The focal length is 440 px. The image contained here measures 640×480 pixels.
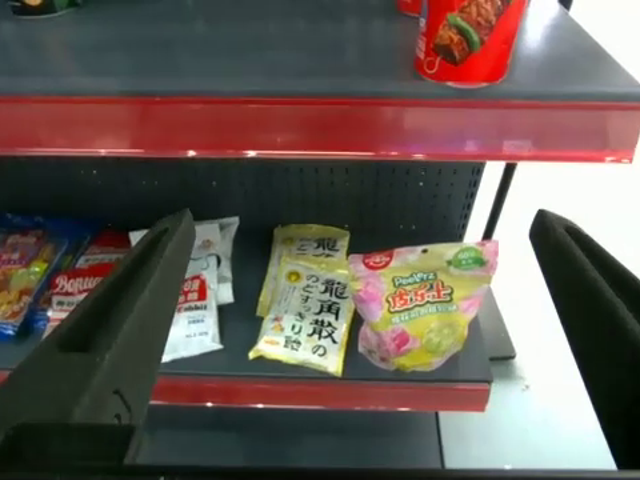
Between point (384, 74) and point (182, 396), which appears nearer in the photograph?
point (384, 74)

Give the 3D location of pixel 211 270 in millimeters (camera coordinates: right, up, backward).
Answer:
(-166, -47, -682)

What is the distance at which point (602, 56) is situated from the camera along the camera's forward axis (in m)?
0.33

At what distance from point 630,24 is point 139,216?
2.75 m

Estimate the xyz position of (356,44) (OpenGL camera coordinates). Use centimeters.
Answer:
(3.1, 15.9, -35.7)

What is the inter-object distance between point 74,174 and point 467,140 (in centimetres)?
68.4

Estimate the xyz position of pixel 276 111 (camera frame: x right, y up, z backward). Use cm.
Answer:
(-2.8, 8.5, -29.2)

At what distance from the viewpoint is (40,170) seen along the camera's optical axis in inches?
29.25

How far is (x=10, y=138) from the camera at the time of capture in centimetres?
31.1

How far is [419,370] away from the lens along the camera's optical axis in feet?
2.00

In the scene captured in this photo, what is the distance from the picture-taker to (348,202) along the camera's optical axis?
77.4 cm

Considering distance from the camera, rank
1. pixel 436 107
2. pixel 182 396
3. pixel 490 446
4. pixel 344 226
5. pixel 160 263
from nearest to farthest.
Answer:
pixel 160 263 → pixel 436 107 → pixel 182 396 → pixel 344 226 → pixel 490 446

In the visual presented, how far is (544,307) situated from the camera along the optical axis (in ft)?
4.21

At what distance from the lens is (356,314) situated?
670mm

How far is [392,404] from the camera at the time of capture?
618 millimetres

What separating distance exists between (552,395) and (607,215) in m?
0.76

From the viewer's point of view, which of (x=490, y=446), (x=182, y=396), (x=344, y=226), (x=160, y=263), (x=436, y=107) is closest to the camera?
(x=160, y=263)

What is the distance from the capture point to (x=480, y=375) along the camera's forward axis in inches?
23.94

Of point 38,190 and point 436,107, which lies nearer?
point 436,107

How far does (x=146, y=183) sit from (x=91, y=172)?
3.52 inches

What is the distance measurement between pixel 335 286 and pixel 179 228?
0.58 metres

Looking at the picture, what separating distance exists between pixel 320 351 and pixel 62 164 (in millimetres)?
529

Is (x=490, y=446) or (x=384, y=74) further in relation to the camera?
(x=490, y=446)
